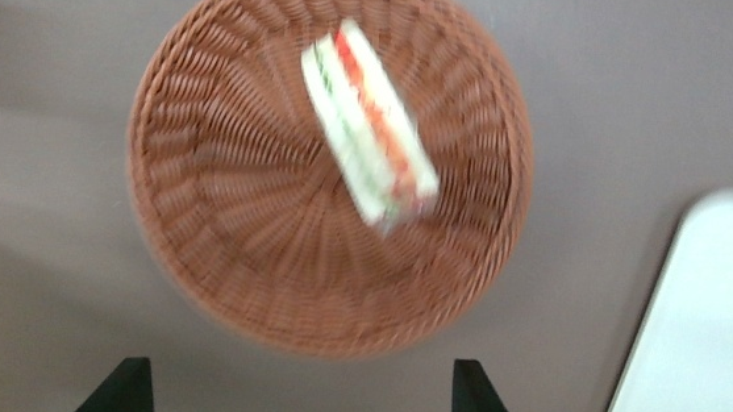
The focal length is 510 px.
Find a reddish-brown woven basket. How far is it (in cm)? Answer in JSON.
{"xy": [249, 216], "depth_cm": 42.8}
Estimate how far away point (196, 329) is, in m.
0.473
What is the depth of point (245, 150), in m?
0.411
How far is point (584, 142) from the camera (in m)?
0.403
